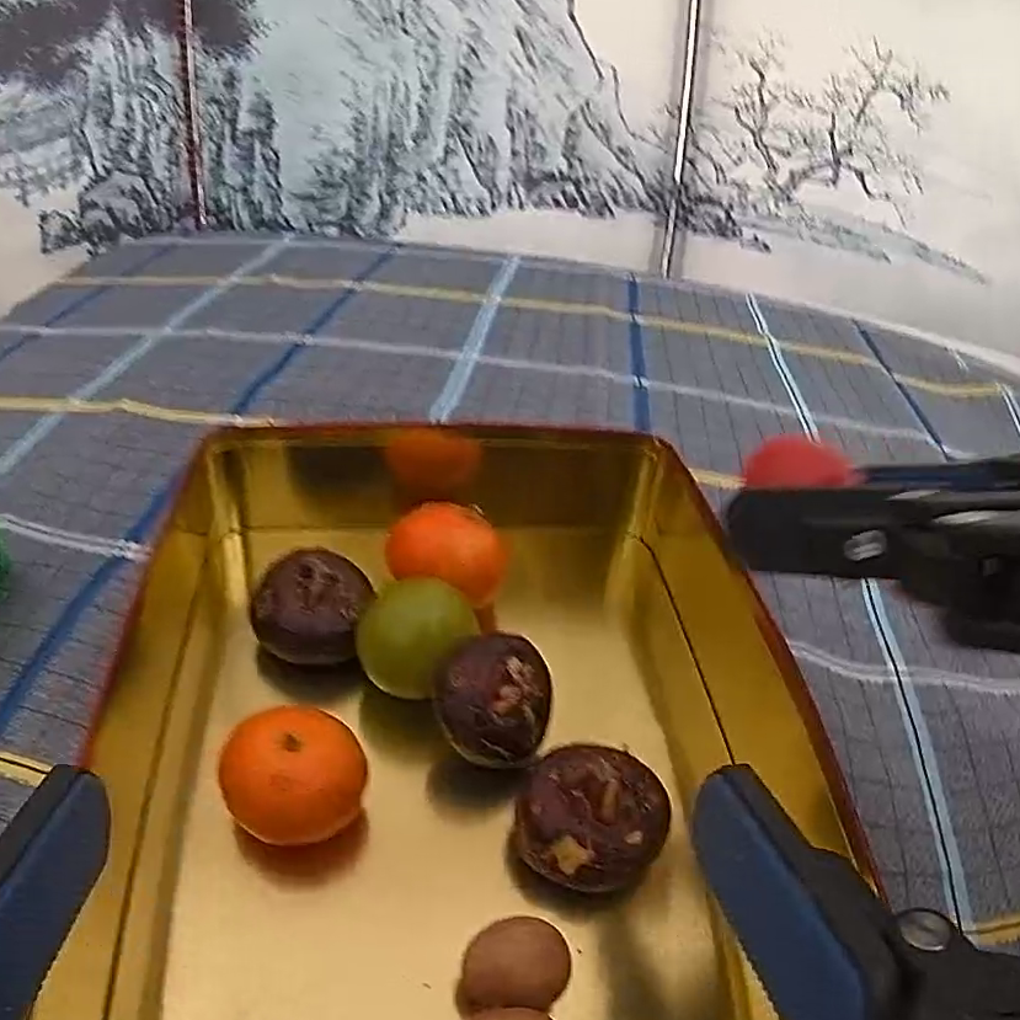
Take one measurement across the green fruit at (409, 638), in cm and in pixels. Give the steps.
True span ≈ 3.6 cm
Endpoints: (376, 686), (447, 585)
Apparent span = sqrt((447 - 376)^2 + (686 - 585)^2) = 123 px
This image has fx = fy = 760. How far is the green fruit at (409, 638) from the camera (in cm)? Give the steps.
Distance from the camera = focal length * true span / apparent span = 760 * 3.6 / 123 = 22.2 cm
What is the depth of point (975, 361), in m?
0.523
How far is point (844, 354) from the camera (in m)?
0.487
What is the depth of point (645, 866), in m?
0.175
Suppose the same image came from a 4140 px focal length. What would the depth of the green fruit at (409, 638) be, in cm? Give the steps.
Distance from the camera = focal length * true span / apparent span = 4140 * 3.6 / 123 = 121.2 cm
